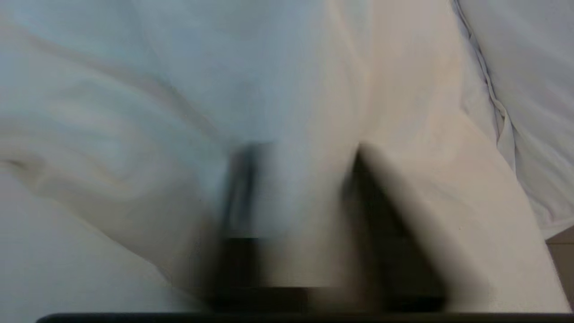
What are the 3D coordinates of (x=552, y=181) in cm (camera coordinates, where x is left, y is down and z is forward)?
(-32.3, 2.3, 35.1)

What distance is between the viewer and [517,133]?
362 millimetres

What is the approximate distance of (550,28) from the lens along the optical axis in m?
0.33

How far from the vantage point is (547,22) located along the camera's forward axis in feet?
1.09

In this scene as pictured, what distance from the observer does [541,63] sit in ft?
1.11

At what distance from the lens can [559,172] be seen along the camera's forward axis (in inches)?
13.61

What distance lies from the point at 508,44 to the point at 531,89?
0.06m

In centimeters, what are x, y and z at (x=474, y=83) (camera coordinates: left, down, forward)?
(-24.4, -10.2, 37.6)

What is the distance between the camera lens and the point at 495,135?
1.217 ft

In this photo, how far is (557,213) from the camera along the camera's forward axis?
1.194 feet

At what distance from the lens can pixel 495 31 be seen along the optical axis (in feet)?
1.18

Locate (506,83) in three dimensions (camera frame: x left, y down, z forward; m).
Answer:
(-0.276, -0.099, 0.362)

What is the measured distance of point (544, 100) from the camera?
0.34 metres
